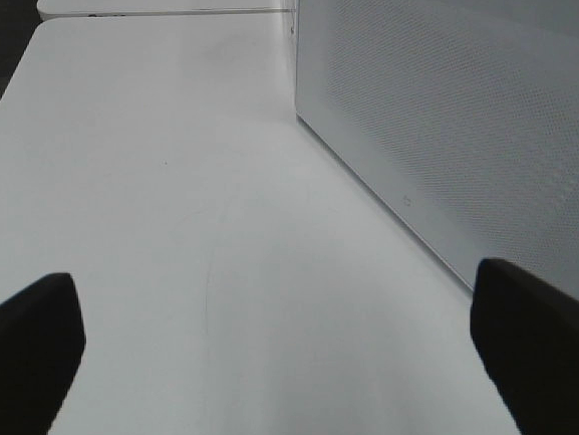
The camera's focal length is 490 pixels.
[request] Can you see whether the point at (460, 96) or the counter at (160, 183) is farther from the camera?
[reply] The counter at (160, 183)
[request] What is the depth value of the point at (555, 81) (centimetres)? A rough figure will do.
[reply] About 25cm
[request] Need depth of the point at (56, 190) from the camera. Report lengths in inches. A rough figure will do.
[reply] About 18in
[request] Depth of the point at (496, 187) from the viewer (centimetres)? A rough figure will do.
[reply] About 32cm
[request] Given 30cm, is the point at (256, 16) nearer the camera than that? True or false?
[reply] False
